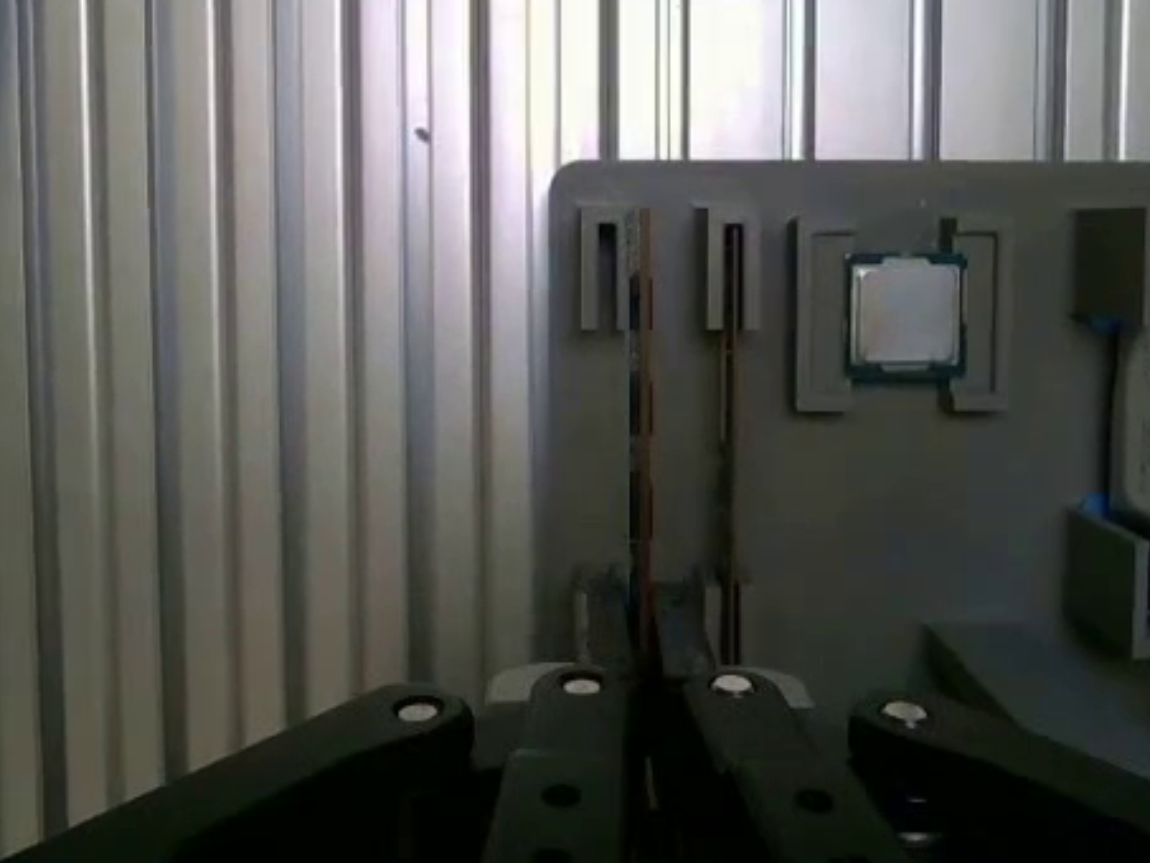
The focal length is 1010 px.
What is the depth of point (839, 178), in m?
0.302
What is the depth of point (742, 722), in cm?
10.6
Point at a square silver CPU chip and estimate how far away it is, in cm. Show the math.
Position in the image: (902, 295)
Opposite edges: (906, 255), (906, 376)
Apparent size = 376 − 255 = 121 px
Physical size ≈ 3.6 cm
Distance from the camera = focal length × physical size ÷ apparent size = 1010 × 3.6 ÷ 121 = 30.0 cm
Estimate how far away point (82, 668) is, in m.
0.317
